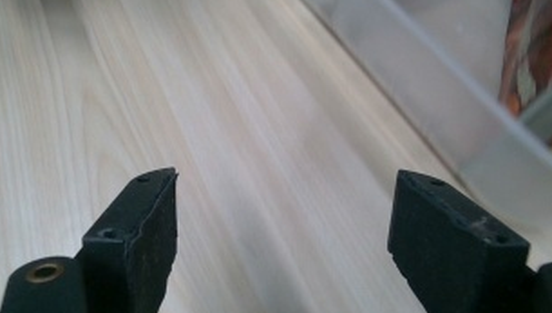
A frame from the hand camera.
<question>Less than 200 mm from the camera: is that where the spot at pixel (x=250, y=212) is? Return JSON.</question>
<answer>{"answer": true}</answer>
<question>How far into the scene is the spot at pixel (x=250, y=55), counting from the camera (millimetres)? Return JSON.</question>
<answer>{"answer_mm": 216}</answer>
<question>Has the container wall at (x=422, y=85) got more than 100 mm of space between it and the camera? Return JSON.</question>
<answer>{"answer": true}</answer>
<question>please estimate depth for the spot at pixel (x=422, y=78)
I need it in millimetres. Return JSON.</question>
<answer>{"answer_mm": 167}</answer>
